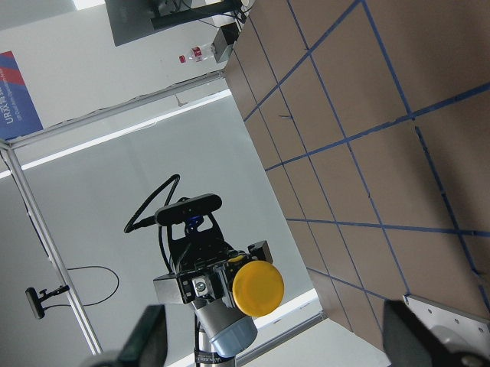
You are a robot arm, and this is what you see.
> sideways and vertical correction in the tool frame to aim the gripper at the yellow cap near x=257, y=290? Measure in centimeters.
left: 0.5; down: 2.4
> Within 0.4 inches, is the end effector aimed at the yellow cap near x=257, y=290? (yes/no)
no
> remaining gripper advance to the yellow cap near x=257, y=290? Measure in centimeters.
8.4
